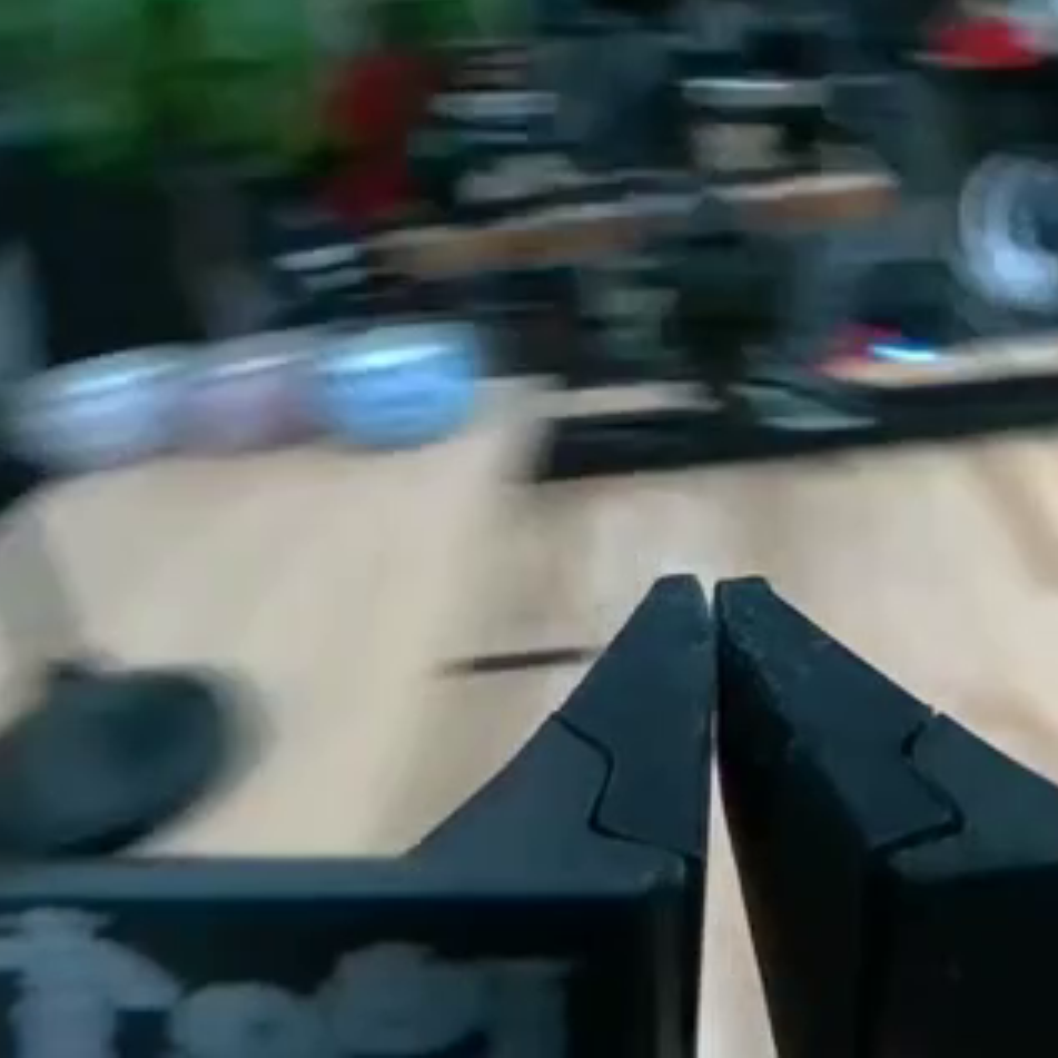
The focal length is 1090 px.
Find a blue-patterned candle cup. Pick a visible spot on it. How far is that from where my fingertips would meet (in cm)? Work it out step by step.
Where the fingertips would meet: pixel (733, 639), depth ≈ 10.9 cm
Blue-patterned candle cup: pixel (402, 372), depth ≈ 43.0 cm
Forward = object depth - fingertip depth = 43.0 - 10.9 = 32.1 cm
Right of the fingertips ≈ -9.9 cm
Down from the fingertips ≈ -5.1 cm
Straight-line distance = √(forward² + right² + down²) = √(32.1² + (-9.9)² + (-5.1)²) = 34.0 cm
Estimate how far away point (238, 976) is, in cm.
3.4
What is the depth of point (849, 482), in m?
0.689
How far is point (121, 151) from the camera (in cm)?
55.7
